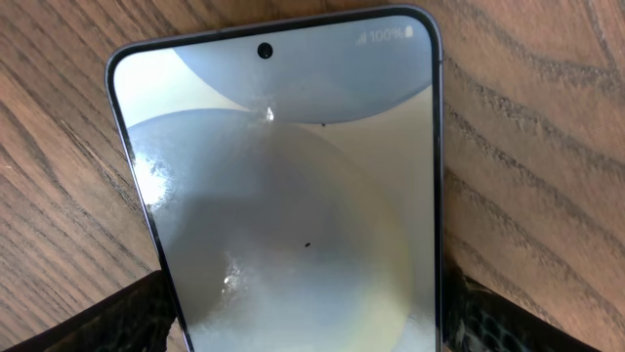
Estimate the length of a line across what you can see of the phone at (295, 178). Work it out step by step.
Actual span ≈ 7.9 cm
Edges: (134, 178), (441, 178)
Span in the image = 441 − 134 = 307 px
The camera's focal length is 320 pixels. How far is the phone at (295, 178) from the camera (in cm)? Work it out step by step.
Depth = focal length × actual span / span in the image = 320 × 7.9 / 307 = 8.2 cm
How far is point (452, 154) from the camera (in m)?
0.086
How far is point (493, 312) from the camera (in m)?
0.073
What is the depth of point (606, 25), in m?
0.077
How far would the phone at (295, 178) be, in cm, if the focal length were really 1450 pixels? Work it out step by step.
Depth = focal length × actual span / span in the image = 1450 × 7.9 / 307 = 37.3 cm
